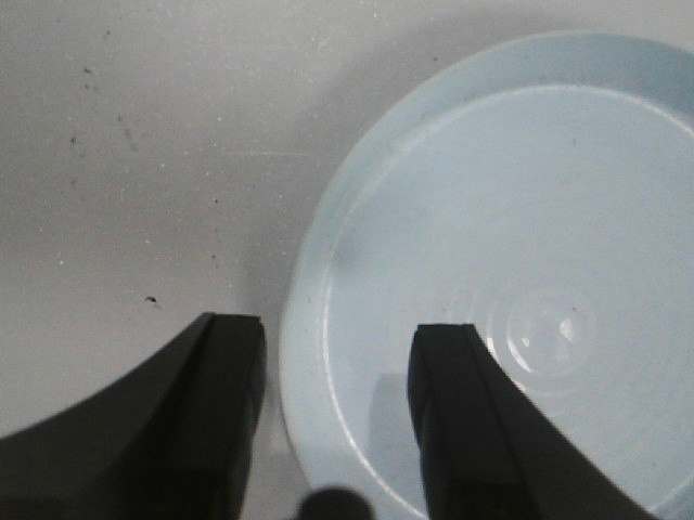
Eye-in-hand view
Q1. How far away from the viewer does the surface at (221, 470) sit?
A1. 2.9 in

Q2. Please tell me the depth of the surface at (582, 489) as seen from the camera.
A2. 2.7 in

Q3. From where this photo was taken, how far away is the surface at (405, 243)?
A3. 6.9 in

